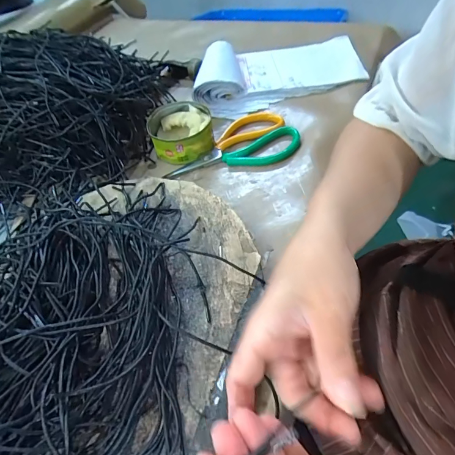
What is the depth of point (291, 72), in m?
0.528
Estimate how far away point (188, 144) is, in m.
0.448
